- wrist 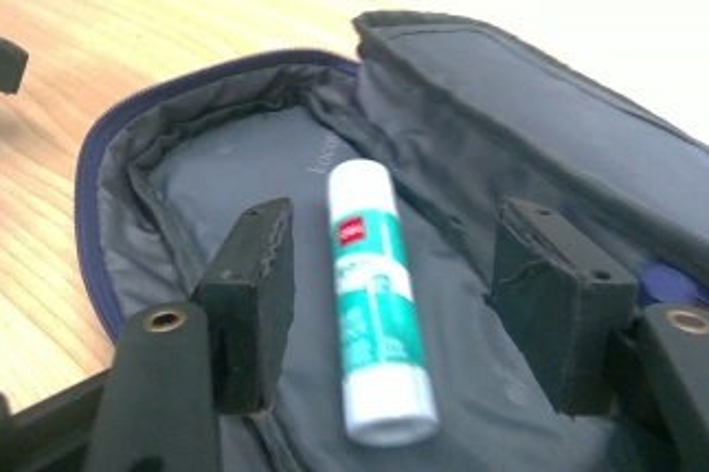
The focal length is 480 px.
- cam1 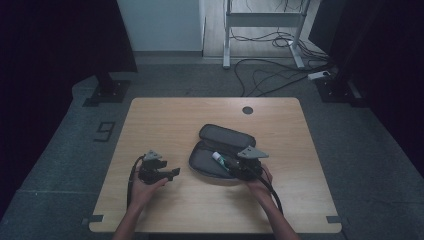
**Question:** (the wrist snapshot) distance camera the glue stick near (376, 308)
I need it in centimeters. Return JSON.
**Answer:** {"value_cm": 14.3}

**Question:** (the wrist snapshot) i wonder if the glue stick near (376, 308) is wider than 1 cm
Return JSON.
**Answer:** {"value": true}

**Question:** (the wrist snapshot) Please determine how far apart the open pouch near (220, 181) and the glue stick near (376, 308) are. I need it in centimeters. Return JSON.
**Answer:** {"value_cm": 10.4}

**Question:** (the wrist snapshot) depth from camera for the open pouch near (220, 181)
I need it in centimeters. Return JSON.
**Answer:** {"value_cm": 21.1}

